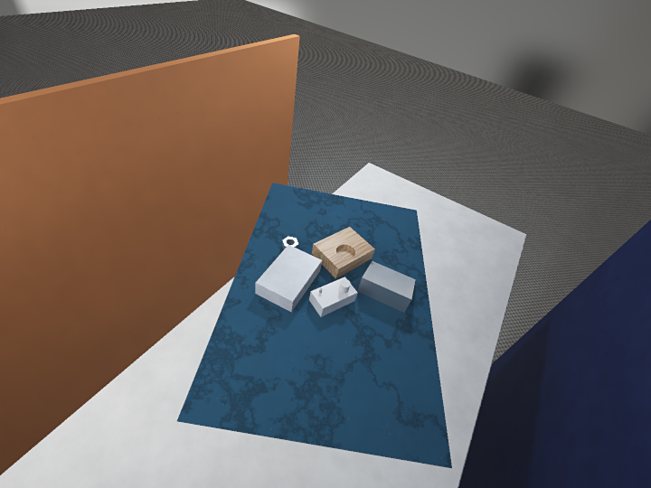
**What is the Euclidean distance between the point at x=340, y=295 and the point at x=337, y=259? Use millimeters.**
90 millimetres.

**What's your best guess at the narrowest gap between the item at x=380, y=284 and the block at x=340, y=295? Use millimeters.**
20 millimetres.

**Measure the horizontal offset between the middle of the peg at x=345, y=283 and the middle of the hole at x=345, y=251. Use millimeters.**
102 millimetres.

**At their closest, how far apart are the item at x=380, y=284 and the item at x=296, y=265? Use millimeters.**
91 millimetres.

